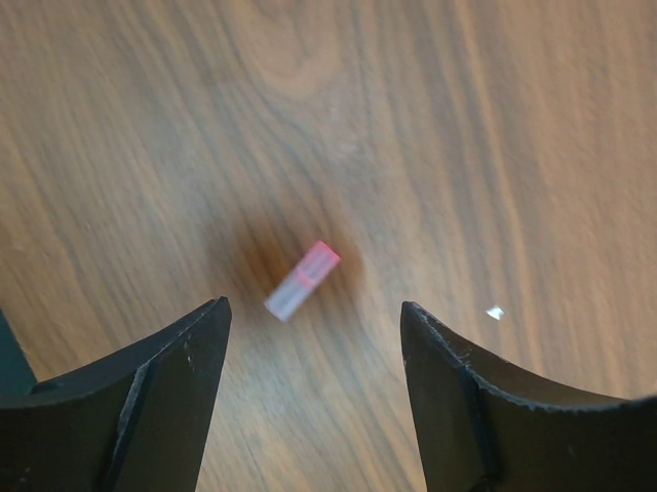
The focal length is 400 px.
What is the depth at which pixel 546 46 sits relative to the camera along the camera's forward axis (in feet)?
0.611

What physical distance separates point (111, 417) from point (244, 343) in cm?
11.9

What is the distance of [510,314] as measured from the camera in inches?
7.94

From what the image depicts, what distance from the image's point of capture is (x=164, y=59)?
0.169m

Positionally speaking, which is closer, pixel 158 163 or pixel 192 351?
pixel 192 351

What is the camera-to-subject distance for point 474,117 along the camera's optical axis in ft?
0.613

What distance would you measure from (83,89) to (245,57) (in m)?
0.069

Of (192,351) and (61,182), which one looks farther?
(61,182)

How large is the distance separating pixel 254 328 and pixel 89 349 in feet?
0.245

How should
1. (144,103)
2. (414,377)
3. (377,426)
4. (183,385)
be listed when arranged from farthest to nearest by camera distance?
(377,426), (144,103), (414,377), (183,385)

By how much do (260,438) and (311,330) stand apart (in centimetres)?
6.0

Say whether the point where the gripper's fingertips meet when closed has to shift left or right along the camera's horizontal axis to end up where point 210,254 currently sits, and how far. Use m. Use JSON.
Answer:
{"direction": "left", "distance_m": 0.048}

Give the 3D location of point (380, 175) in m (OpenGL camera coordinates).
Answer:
(0.021, 0.034, -0.185)

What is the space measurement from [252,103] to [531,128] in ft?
0.432

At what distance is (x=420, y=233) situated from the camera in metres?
0.191

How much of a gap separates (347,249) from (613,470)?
0.149 meters

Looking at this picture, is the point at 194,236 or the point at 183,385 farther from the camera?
the point at 194,236

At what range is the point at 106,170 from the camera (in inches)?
6.76

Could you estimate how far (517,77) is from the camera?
187mm

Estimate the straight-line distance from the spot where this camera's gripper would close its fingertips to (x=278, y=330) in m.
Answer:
0.047

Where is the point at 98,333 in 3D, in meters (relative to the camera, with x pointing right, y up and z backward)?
(-0.108, -0.038, -0.180)

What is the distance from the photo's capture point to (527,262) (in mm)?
199

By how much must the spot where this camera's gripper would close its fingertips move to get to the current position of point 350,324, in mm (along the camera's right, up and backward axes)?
(16, -12, -45)

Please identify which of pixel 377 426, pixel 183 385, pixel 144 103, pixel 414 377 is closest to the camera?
pixel 183 385

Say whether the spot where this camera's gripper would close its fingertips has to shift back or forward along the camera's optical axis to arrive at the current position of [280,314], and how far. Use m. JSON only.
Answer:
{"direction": "forward", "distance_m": 0.032}

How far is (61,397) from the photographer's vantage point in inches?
2.65

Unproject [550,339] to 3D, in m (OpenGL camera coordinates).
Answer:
(0.112, -0.047, -0.206)
